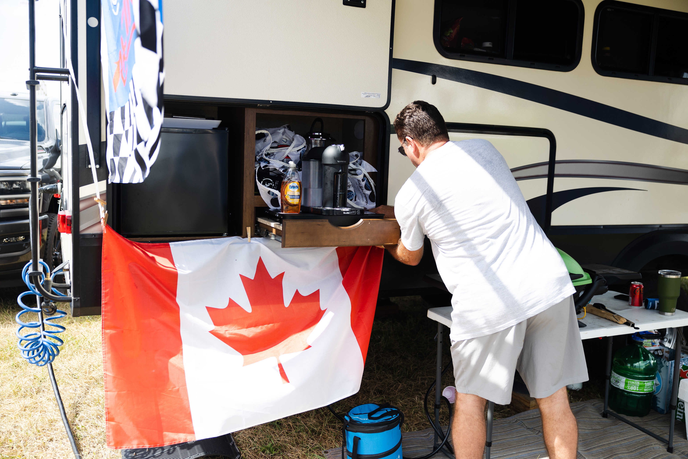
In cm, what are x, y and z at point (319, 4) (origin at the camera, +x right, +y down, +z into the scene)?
(-12, -106, 243)

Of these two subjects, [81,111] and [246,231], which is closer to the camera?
[81,111]

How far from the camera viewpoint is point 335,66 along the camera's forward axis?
8.18 ft

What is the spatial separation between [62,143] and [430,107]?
253cm

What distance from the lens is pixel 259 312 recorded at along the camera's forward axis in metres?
2.43

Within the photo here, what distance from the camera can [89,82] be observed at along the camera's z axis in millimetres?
2193

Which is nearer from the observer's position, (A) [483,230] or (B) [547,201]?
(A) [483,230]

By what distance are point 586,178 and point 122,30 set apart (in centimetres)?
273

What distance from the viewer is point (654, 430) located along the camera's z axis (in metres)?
2.96

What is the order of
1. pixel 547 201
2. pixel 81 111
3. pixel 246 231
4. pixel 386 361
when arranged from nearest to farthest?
1. pixel 81 111
2. pixel 246 231
3. pixel 547 201
4. pixel 386 361

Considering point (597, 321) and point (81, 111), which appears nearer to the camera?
point (81, 111)

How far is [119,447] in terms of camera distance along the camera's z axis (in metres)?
2.15

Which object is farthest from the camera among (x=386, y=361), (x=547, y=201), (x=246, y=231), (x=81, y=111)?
(x=386, y=361)

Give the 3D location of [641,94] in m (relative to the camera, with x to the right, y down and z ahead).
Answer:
(1.94, -0.88, 3.36)

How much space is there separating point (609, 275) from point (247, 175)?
2.01 metres

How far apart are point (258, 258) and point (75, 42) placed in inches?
47.4

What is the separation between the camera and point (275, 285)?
248 cm

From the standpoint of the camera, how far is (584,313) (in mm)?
2672

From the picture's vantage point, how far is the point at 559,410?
217 cm

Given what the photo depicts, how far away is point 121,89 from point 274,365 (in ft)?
4.45

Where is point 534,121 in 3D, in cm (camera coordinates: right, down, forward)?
(113, -64, 307)

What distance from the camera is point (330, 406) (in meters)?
3.04

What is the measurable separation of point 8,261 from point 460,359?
3.76 metres
